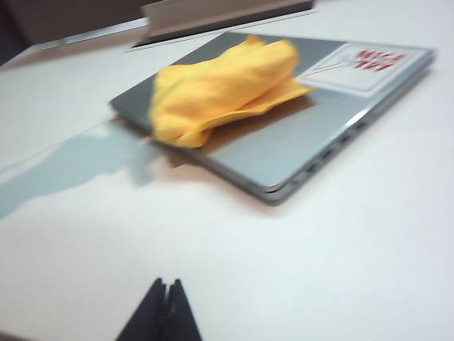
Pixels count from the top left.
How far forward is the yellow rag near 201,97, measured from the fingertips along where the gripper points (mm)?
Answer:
Roughly 253 mm.
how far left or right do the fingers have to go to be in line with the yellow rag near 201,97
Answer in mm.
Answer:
About 2 mm right, I think.
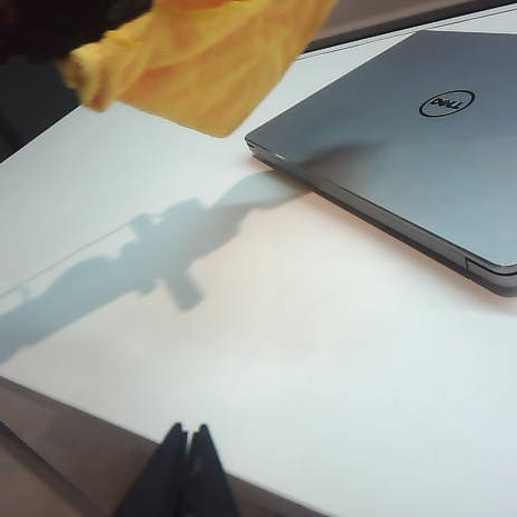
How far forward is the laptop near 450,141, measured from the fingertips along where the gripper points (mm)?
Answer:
Roughly 274 mm.
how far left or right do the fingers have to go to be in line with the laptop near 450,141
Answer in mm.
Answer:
About 148 mm right, I think.
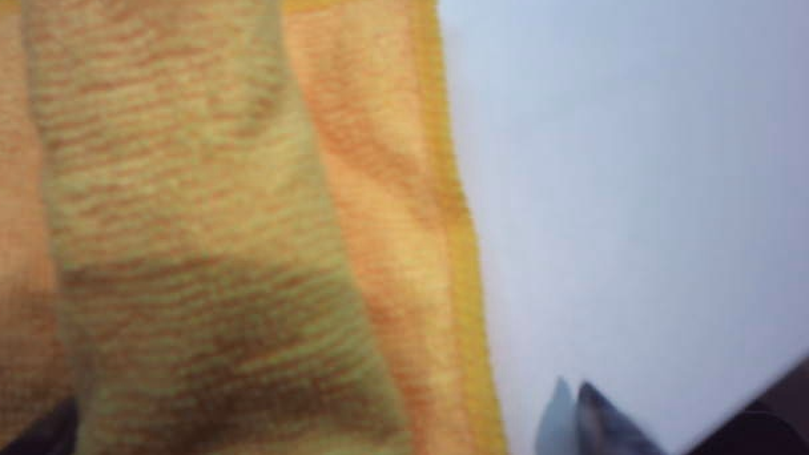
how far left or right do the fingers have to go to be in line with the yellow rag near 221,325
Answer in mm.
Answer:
About 14 mm left, I think.
